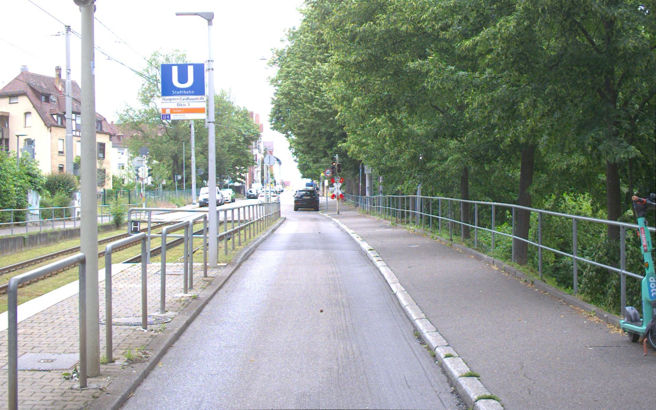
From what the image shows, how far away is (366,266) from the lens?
20.3 m

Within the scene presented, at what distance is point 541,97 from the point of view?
1367 cm

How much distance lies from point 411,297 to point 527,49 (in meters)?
3.49

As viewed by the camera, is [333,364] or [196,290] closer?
[333,364]

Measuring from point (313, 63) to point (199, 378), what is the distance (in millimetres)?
56105

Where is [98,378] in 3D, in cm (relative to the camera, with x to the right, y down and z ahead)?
(-165, 129, 852)

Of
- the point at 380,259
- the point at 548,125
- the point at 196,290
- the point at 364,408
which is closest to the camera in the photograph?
the point at 364,408

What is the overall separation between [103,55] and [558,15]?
6.20 metres

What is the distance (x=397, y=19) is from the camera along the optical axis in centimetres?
2087

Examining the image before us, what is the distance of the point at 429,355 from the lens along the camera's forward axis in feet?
34.6

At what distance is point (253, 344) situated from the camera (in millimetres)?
11083

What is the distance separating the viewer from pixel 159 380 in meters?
9.06

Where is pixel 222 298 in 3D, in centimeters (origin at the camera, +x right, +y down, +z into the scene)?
(-131, 122, 1474)

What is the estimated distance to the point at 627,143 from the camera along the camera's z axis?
49.7 ft

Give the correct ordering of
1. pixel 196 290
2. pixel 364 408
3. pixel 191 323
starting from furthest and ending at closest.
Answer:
pixel 196 290
pixel 191 323
pixel 364 408

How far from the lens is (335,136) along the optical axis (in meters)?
64.7

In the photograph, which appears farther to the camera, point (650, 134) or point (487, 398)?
point (650, 134)

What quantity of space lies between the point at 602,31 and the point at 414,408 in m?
9.14

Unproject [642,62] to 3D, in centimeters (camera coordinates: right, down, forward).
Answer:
(349, -152, 1290)

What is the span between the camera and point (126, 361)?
9473mm

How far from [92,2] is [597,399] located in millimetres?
4481

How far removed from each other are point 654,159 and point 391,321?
13.5 ft
